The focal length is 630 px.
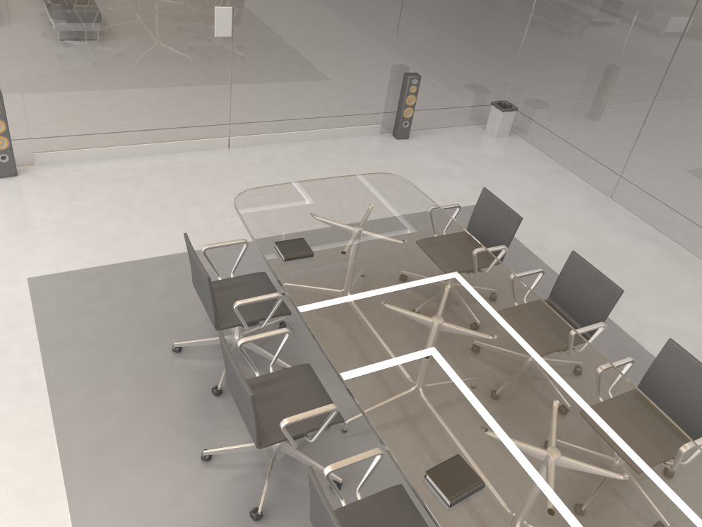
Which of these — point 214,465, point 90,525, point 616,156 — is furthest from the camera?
point 616,156

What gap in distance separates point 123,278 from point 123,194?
1.14m

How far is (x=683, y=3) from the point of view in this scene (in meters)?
5.38

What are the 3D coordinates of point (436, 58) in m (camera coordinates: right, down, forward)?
(0.91, -2.18, 6.66)

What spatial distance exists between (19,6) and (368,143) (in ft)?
11.0

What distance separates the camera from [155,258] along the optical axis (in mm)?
4539

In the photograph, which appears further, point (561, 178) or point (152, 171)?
point (561, 178)

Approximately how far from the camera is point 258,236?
12.1ft

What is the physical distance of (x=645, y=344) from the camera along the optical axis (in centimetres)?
454

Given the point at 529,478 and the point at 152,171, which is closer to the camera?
the point at 529,478

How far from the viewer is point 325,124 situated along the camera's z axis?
6479 mm

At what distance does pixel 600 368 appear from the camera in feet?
10.4

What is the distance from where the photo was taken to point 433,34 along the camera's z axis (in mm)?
6464

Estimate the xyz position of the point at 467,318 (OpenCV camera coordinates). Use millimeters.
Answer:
(618, 295, 3330)

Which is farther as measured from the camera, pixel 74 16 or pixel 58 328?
pixel 74 16

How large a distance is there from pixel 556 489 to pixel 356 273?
1537 millimetres

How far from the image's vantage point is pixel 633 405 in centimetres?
298

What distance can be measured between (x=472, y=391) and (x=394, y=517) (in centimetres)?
67

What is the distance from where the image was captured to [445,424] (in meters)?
2.72

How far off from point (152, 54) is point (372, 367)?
3.68 metres

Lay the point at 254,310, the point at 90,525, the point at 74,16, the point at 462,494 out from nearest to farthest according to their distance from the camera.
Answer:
1. the point at 462,494
2. the point at 90,525
3. the point at 254,310
4. the point at 74,16

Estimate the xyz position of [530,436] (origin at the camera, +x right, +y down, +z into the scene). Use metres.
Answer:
(0.79, 0.75, 2.74)

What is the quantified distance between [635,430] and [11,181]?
4843mm
